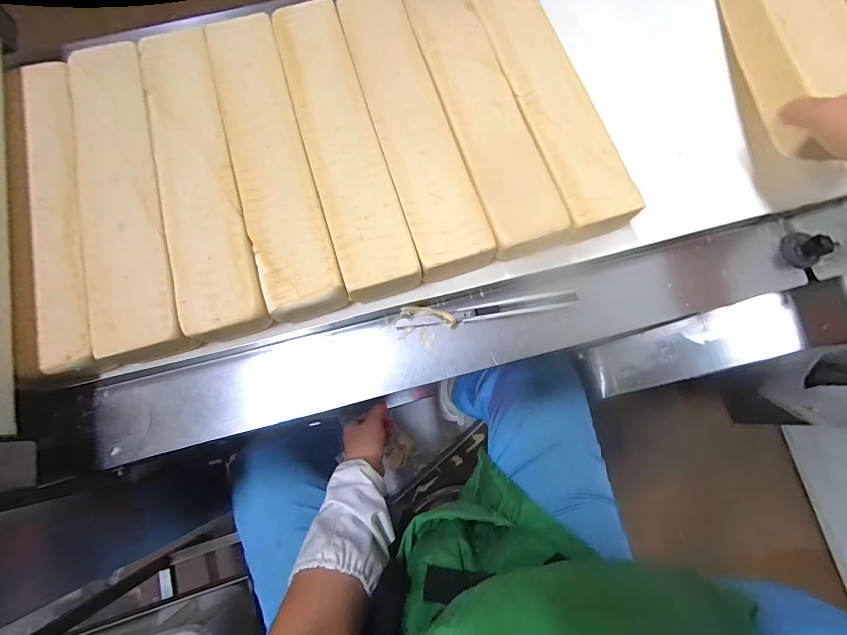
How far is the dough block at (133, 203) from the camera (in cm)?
41.0
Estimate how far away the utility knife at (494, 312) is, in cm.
40.8
